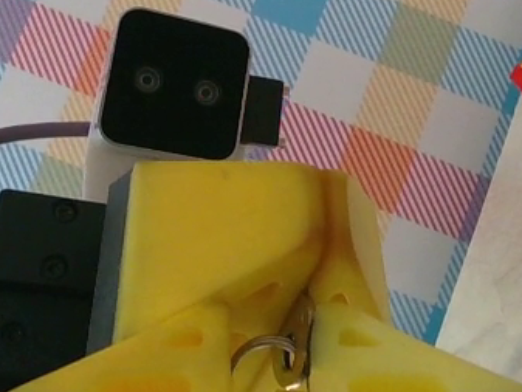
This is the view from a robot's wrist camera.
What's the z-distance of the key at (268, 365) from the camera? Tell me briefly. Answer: The key at (268, 365) lies at roughly 0.095m from the camera.
